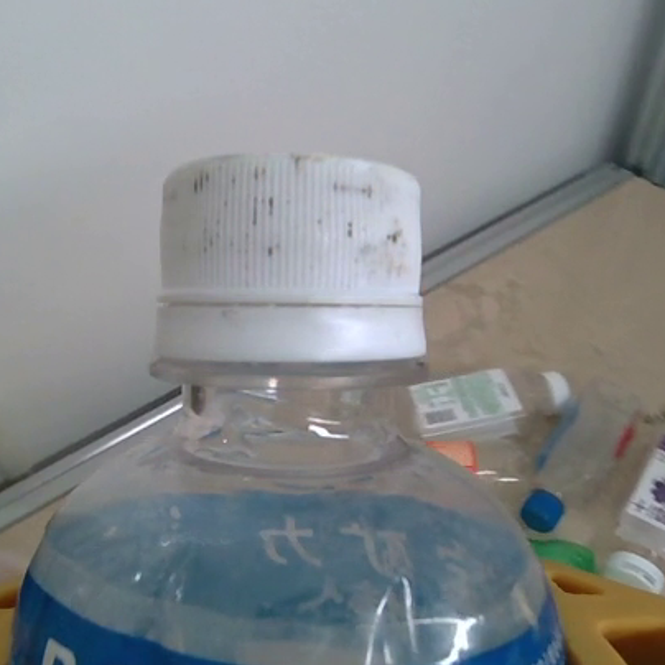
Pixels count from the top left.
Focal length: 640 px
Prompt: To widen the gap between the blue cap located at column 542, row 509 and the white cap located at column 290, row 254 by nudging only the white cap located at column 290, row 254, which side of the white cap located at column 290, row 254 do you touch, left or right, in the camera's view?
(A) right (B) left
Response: A

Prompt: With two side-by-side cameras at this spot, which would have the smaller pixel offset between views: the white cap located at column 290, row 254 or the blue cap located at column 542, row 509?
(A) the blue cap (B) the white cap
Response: A

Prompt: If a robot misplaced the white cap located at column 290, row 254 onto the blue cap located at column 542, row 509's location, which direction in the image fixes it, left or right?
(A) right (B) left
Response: B

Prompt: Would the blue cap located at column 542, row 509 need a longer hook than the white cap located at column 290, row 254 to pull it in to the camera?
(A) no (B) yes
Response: B

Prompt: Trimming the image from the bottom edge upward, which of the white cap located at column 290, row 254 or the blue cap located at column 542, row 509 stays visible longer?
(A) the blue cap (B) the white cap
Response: B

